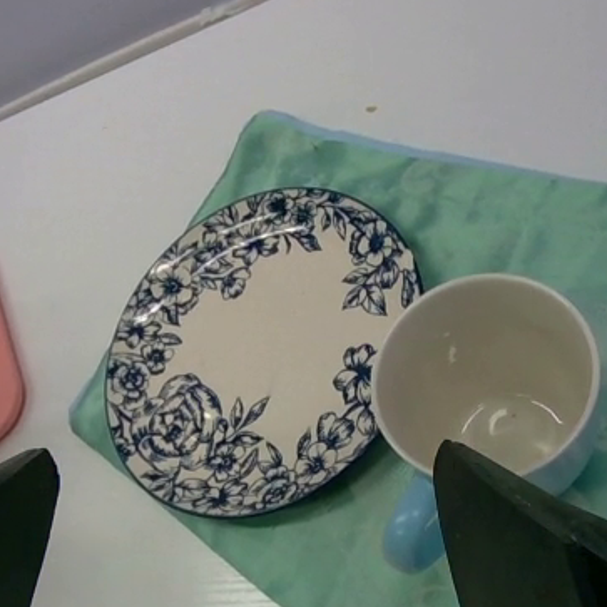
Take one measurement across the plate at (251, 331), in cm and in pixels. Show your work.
Real span ≈ 21.2 cm
Opposite edges: (205, 514), (304, 189)
Apparent span = √((304 − 205)² + (514 − 189)²) = 340 px
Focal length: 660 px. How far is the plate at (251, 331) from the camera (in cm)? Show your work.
Distance = focal length × real span ÷ apparent span = 660 × 21.2 ÷ 340 = 41.2 cm
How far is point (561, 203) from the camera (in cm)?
35.8
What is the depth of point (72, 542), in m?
0.43
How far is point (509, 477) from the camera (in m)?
0.11
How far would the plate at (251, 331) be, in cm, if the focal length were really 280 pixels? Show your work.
Distance = focal length × real span ÷ apparent span = 280 × 21.2 ÷ 340 = 17.5 cm
